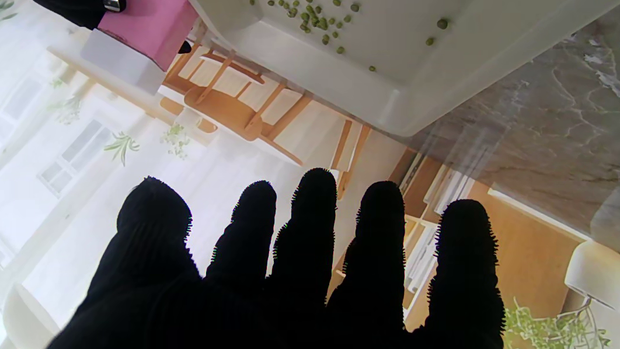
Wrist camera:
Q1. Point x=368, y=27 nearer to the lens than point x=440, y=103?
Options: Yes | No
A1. No

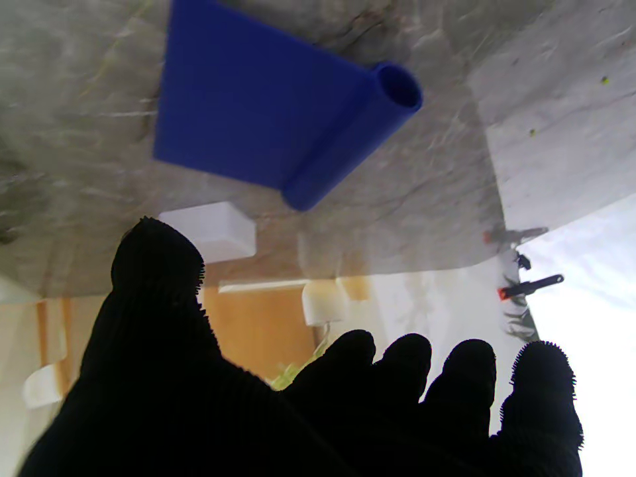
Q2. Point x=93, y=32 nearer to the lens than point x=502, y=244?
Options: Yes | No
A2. Yes

